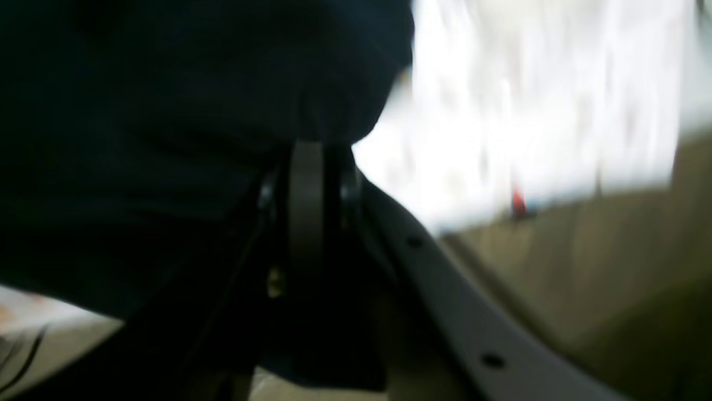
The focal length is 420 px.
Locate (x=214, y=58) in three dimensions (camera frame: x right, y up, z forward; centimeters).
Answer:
(-5.4, 5.4, 15.5)

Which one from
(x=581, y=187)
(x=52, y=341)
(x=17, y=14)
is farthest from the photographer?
(x=581, y=187)

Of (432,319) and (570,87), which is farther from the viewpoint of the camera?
(570,87)

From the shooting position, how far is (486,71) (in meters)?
0.21

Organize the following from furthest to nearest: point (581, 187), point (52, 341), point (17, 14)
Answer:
point (581, 187) > point (52, 341) > point (17, 14)

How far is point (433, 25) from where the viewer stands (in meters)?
0.20

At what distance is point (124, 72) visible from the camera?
0.493 feet

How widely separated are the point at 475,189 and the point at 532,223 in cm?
4.4

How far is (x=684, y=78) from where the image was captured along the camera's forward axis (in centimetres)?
24.0

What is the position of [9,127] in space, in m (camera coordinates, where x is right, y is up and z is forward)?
(-0.131, 0.027, 0.146)

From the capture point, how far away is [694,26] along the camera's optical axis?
0.23 metres

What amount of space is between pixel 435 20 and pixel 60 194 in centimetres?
17.8

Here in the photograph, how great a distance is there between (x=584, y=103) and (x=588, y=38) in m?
0.03

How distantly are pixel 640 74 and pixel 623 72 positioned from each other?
0.01 m

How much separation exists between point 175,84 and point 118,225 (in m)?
0.06

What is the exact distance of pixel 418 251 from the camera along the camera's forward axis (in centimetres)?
8.1

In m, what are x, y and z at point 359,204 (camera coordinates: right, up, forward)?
(0.000, -0.001, 0.092)

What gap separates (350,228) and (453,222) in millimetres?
152

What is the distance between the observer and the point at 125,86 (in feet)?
0.50

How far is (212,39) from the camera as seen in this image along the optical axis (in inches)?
5.98

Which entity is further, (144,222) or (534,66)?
(534,66)

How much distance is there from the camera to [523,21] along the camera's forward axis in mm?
207

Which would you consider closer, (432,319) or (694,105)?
(432,319)
